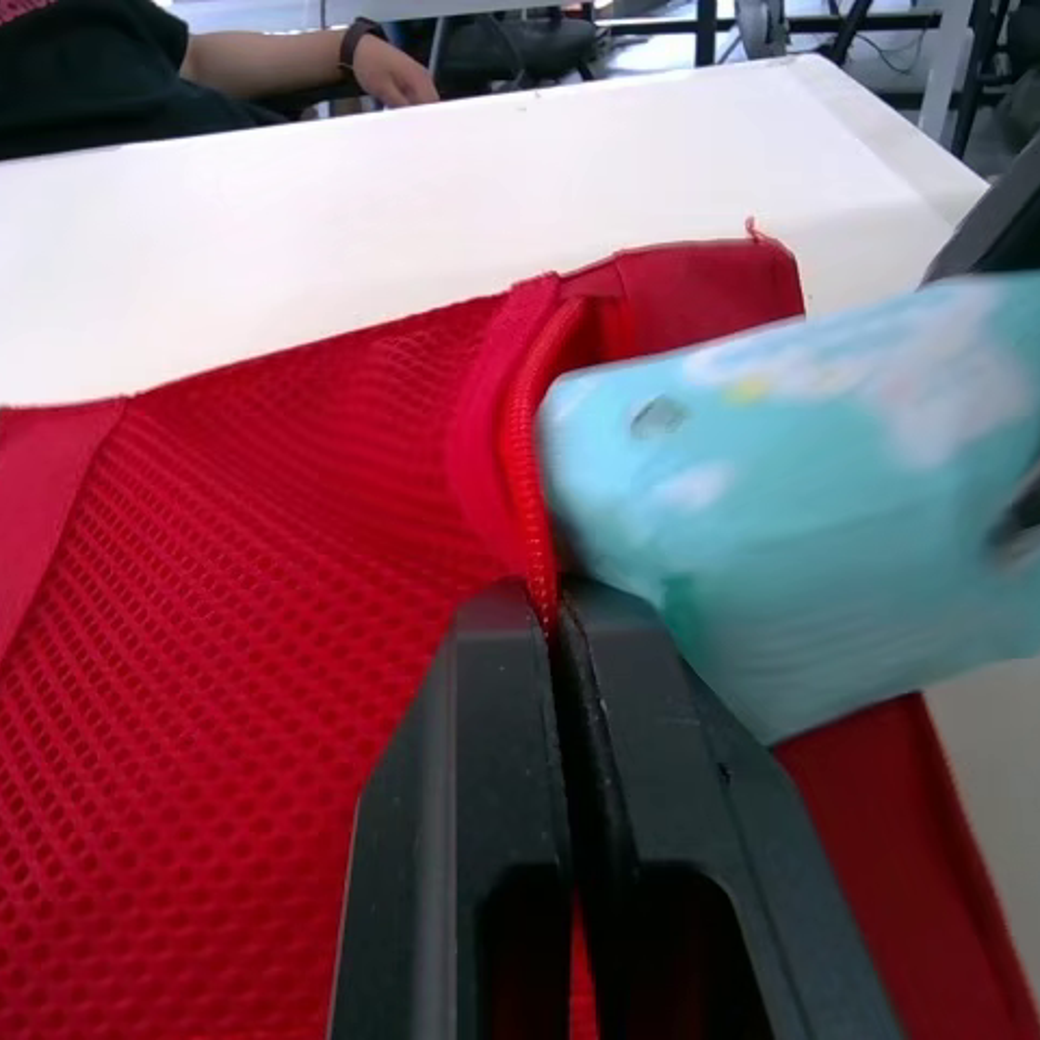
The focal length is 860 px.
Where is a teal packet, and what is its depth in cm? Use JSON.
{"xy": [796, 486], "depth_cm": 9.1}
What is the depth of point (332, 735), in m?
0.108
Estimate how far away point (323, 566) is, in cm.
12.8
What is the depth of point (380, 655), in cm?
11.3
